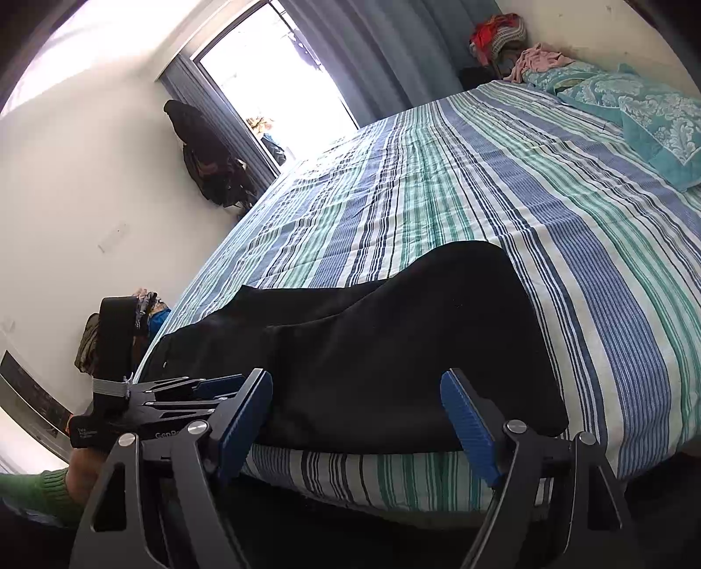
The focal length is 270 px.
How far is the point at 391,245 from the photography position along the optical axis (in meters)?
0.38

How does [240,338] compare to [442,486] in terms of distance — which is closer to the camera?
[442,486]

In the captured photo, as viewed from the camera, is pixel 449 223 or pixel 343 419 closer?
pixel 343 419

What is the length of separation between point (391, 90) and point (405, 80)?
158 mm

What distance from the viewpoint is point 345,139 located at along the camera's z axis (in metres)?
1.43

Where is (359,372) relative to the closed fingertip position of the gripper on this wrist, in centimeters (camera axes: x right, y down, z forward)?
(0.3, 2.1, 8.5)

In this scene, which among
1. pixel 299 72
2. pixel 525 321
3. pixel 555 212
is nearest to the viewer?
pixel 525 321

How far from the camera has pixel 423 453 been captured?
16.4cm

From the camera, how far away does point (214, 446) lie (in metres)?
0.07

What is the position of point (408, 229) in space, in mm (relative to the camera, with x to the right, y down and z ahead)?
(81, -108, 391)

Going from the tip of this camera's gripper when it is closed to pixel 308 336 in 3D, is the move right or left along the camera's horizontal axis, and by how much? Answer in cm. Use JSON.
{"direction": "left", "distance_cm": 4.8}

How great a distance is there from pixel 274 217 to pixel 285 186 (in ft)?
1.41

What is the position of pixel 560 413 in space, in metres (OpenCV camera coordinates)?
(0.117, 0.064, 0.110)

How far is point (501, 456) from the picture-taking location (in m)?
0.06

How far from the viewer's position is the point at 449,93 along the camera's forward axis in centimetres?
159.7

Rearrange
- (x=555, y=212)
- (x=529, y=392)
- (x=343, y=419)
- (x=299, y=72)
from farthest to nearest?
(x=299, y=72) > (x=555, y=212) > (x=343, y=419) > (x=529, y=392)

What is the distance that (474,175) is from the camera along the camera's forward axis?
1.403ft

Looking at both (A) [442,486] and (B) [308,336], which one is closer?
(A) [442,486]

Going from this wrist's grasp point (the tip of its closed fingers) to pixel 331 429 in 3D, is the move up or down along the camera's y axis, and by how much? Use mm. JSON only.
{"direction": "down", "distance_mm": 64}

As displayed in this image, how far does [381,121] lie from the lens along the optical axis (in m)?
1.35

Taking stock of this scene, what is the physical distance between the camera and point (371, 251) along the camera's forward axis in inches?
15.37

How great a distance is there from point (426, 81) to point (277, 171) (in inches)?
75.12

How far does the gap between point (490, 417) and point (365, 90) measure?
2.58m

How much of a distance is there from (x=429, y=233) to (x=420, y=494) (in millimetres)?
314

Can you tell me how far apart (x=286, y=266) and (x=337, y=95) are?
2.50 meters

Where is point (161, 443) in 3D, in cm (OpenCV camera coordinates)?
(-6.4, 4.7, 6.3)

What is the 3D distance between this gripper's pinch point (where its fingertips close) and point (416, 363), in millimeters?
76
